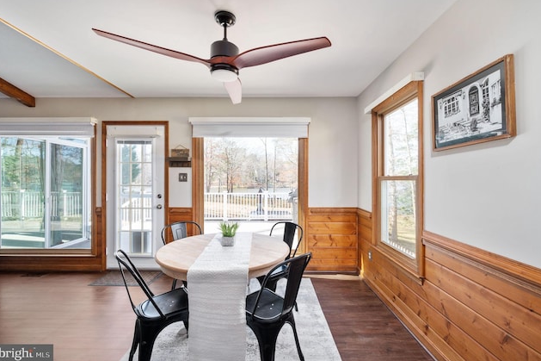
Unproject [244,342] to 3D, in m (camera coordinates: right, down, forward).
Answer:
(-0.16, 1.02, 1.67)

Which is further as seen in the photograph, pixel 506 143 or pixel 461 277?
pixel 461 277

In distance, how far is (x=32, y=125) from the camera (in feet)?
12.0

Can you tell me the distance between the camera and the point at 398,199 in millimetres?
2730

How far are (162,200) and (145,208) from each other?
0.27m

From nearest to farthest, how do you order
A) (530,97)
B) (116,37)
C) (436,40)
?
(530,97), (116,37), (436,40)

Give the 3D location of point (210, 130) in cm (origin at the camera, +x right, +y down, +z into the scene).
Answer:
(-83, -69, 364)

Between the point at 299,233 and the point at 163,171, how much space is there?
210cm

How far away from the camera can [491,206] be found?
59.1 inches

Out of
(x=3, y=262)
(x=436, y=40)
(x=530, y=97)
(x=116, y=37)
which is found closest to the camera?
(x=530, y=97)

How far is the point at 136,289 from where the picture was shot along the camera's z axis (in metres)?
3.16

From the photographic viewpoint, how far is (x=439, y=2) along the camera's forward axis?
179 centimetres

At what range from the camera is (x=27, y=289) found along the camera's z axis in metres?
3.17

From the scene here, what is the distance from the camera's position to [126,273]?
384cm

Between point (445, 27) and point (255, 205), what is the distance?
6.04 meters

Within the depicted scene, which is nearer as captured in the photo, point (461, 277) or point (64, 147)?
point (461, 277)

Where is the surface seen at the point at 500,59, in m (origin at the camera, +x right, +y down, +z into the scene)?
(1.21, -0.64, 1.41)

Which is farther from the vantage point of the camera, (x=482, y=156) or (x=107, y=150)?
(x=107, y=150)

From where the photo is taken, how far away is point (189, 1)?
1763mm

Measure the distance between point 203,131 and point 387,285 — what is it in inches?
115

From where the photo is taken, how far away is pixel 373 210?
3.17 m

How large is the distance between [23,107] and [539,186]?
218 inches

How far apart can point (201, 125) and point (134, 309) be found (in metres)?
2.51
